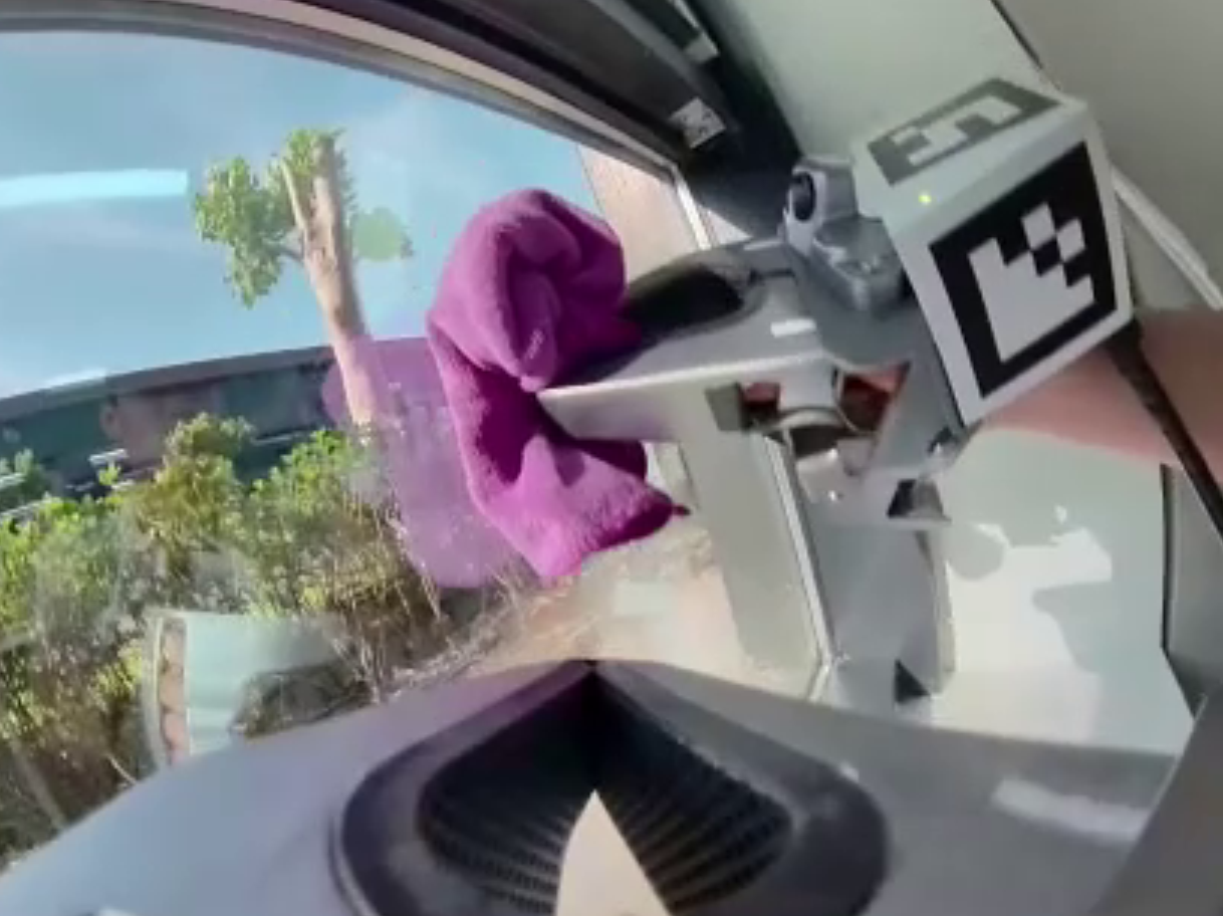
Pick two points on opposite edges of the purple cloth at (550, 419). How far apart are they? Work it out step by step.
Actual span ≈ 12.7 cm
Opposite edges: (505, 198), (580, 564)
Span in the image = √((580 - 505)² + (564 - 198)²) = 374 px
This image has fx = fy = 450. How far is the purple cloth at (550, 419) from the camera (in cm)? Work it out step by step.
Depth = focal length · actual span / span in the image = 450 · 12.7 / 374 = 15.3 cm
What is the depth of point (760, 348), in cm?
13.3
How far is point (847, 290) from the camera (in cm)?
12.3
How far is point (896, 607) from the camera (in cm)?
40.7
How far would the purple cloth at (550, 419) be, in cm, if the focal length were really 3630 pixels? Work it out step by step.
Depth = focal length · actual span / span in the image = 3630 · 12.7 / 374 = 123.3 cm
